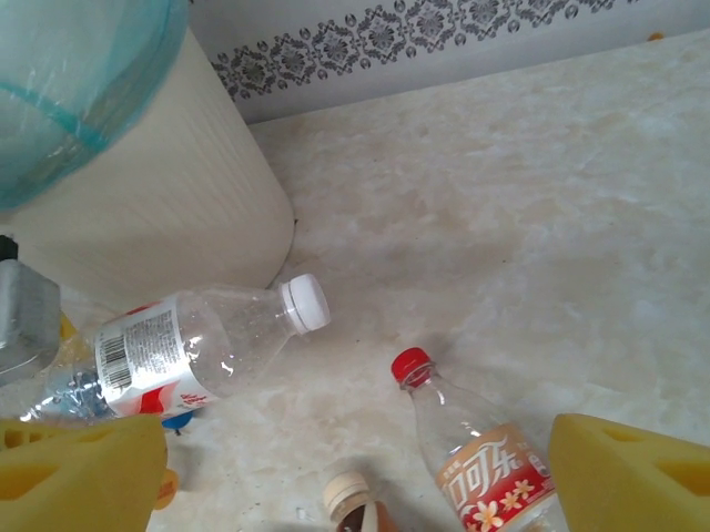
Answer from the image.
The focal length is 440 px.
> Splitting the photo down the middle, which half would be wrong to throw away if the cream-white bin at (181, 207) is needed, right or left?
left
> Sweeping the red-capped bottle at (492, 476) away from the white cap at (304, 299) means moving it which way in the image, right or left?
right
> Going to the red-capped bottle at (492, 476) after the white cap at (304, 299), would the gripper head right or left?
right
